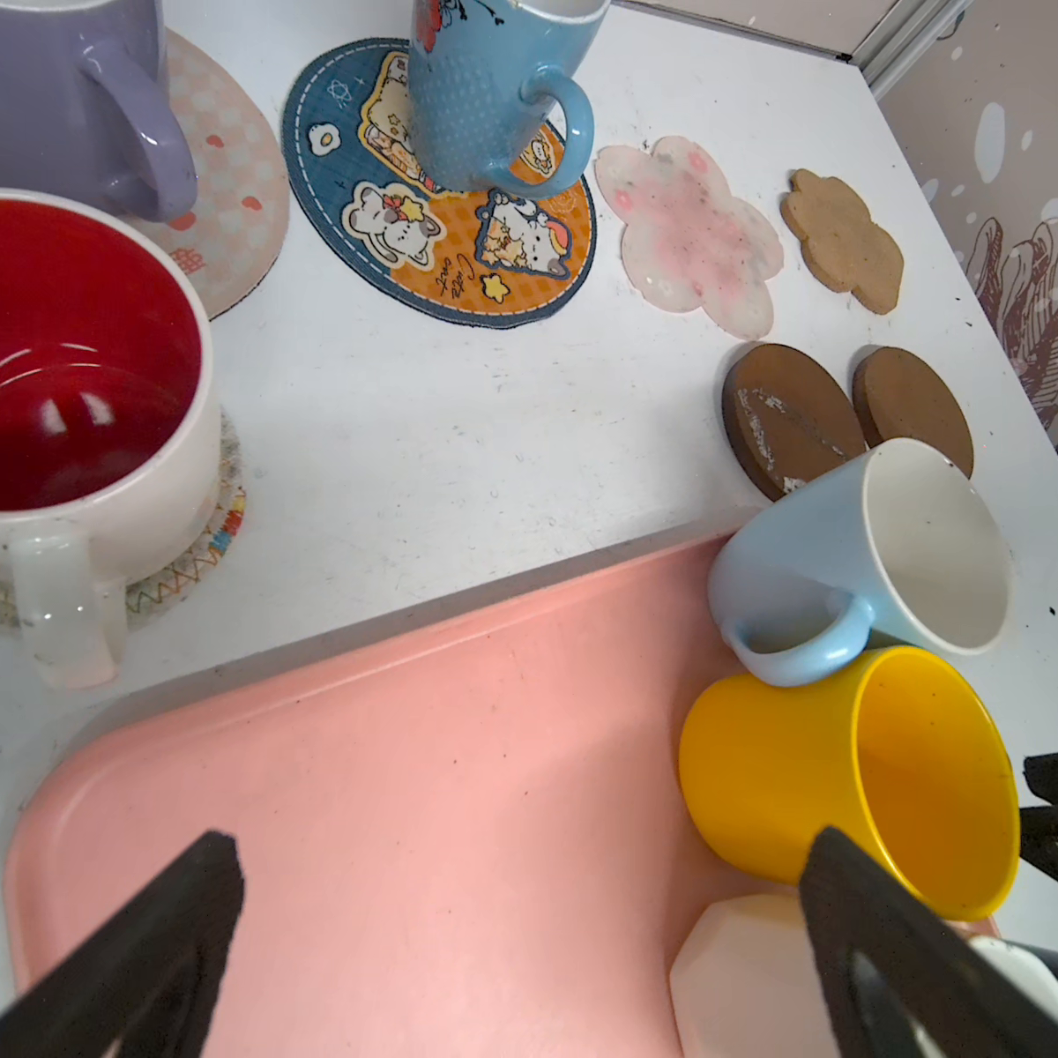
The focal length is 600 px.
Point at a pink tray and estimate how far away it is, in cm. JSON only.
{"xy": [482, 875], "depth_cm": 22.6}
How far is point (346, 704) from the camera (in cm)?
22.5
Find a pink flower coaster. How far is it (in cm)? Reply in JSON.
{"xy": [700, 248], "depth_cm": 40.0}
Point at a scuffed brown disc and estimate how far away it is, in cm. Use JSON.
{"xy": [788, 416], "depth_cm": 37.1}
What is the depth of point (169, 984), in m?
0.08
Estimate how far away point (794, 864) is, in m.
0.23
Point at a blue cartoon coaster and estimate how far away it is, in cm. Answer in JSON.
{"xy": [482, 258], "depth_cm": 32.3}
